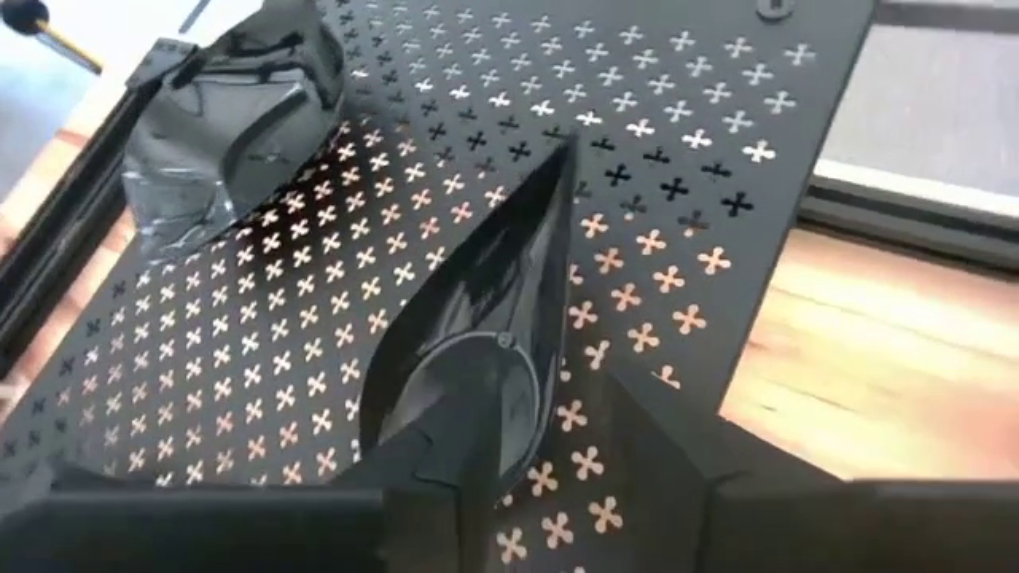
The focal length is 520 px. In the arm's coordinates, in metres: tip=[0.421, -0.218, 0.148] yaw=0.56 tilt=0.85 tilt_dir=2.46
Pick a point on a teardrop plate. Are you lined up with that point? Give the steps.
Teardrop plate: at (480, 341)
Where the gripper would land, going straight down: (575, 395)
Gap right in the picture: about -0.022 m
Gap up in the picture: about 0.014 m
Picture right, in the arm's axes = (cos(yaw), sin(yaw)) = (cos(0.56), sin(0.56)) = (0.847, 0.531)
Picture up, in the arm's axes = (-sin(yaw), cos(yaw)) = (-0.531, 0.847)
Move = gap right * picture right + gap up * picture up = -0.022 * (0.847, 0.531) + 0.014 * (-0.531, 0.847) = (-0.026, 0.000) m
New position = tip + move = (0.421, -0.218) + (-0.026, 0.000) = (0.395, -0.218) m
Distance to move = sqrt((-0.026)^2 + 0.000^2) = 0.026 m
Lined up (within 0.02 m)? 0.026 >= 0.02, so no
